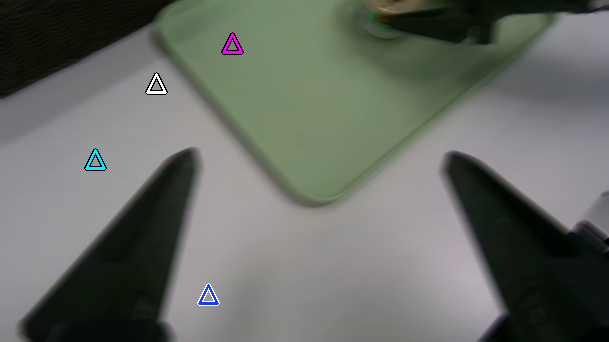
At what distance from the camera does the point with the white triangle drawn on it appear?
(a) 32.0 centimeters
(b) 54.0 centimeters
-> a
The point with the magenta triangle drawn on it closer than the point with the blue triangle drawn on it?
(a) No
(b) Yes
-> a
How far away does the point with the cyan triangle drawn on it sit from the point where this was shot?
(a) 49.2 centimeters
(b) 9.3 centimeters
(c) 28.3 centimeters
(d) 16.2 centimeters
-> c
